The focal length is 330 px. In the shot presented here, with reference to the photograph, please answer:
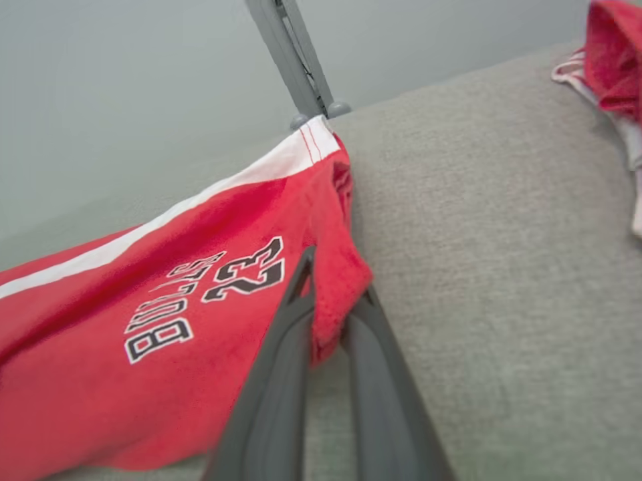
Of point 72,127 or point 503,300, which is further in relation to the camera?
point 72,127

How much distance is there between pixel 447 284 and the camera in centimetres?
12.3

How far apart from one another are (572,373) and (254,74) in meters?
0.555

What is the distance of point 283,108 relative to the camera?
0.561m

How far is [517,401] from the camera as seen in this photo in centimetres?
9.1

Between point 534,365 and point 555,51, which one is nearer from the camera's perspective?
point 534,365

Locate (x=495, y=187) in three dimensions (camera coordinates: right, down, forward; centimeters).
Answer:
(8.0, -2.4, 14.5)

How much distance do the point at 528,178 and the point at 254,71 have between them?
0.486 m

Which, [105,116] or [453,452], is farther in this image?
[105,116]

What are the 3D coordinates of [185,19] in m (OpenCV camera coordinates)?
(-0.194, -0.318, 0.465)

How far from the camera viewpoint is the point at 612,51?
0.146 m

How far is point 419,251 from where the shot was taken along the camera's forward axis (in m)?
0.137

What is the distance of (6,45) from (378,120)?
2.120 feet

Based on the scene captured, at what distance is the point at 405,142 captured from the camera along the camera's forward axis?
19.9 centimetres

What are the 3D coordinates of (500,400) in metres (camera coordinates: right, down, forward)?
(0.052, 0.047, 0.093)

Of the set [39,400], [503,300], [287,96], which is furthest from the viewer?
[287,96]

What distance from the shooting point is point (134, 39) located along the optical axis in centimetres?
49.1

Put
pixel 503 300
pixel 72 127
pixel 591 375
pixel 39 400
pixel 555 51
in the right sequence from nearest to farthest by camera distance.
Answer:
pixel 591 375 → pixel 503 300 → pixel 39 400 → pixel 555 51 → pixel 72 127

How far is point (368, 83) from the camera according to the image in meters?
0.519

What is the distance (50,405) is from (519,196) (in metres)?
0.210

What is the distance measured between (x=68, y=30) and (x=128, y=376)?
23.76 inches

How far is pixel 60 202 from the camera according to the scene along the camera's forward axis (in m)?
0.778

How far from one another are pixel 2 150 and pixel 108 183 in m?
0.211
